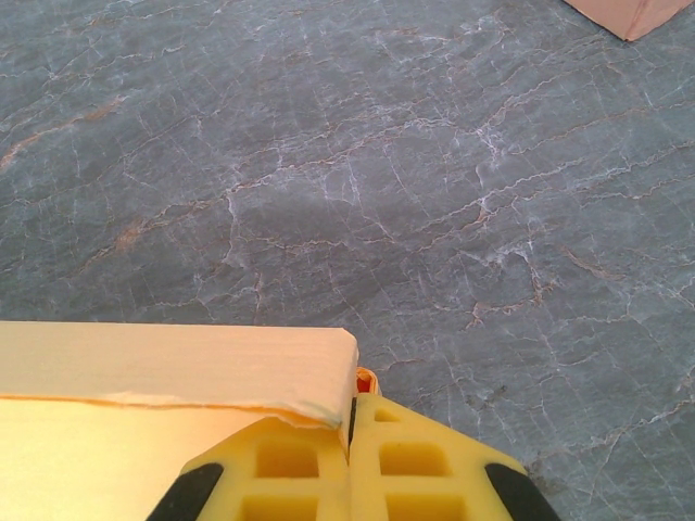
* **direct distance the spot at pixel (498, 373)–the paper box near (174, 364) (mm):** 148
* **the paper box near (174, 364) depth estimate (mm):** 90
* **the spot at pixel (329, 276) z-depth (mm):** 217
